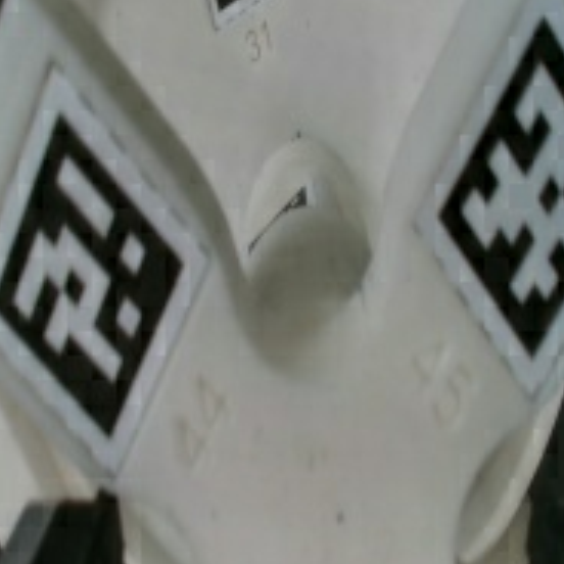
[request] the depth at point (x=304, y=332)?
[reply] 7.9 centimetres.
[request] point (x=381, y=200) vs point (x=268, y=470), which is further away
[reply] Point (x=381, y=200).
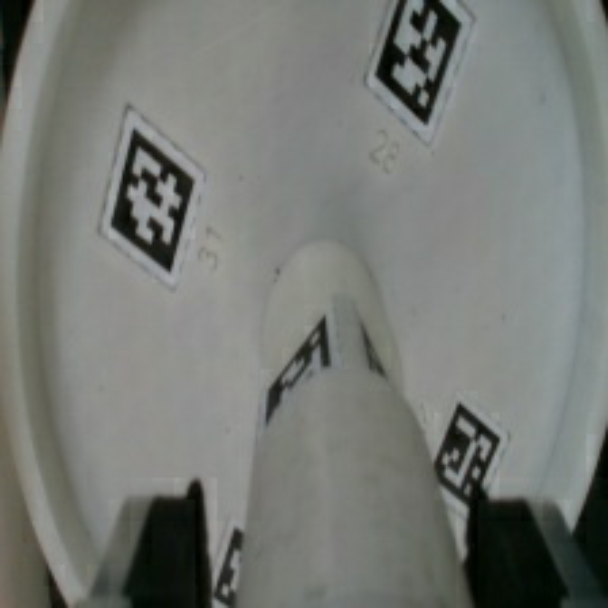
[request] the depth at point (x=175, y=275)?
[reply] 14.1 centimetres.
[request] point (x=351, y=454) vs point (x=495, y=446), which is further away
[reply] Point (x=495, y=446).
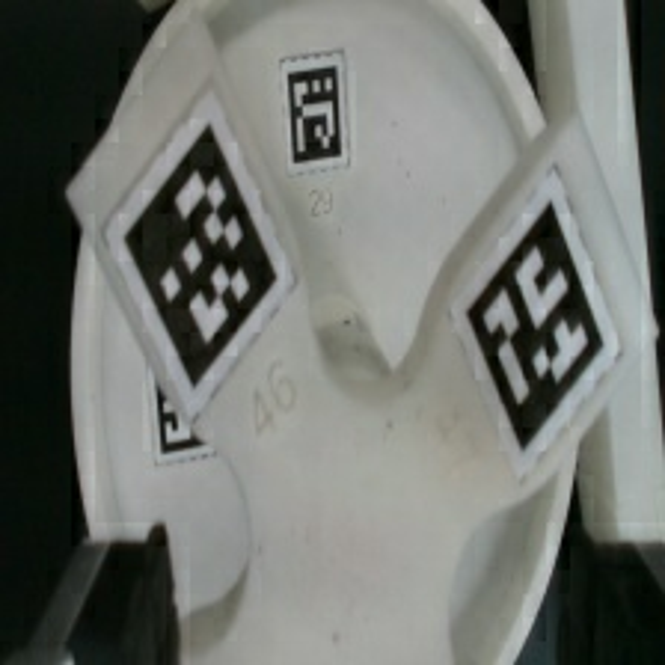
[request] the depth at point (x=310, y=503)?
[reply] 9.2 centimetres.
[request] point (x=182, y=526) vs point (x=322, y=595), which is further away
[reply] Point (x=182, y=526).
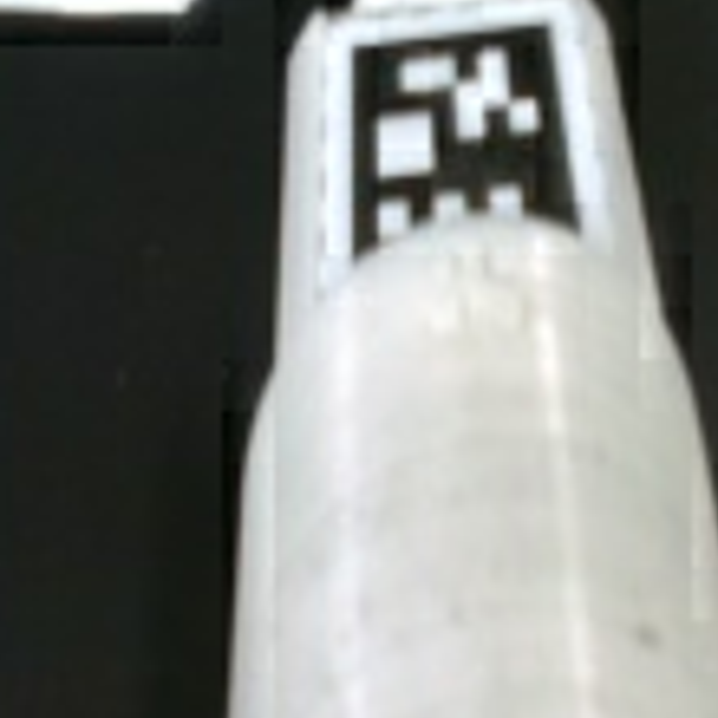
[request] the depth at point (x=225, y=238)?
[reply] 13.8 centimetres.
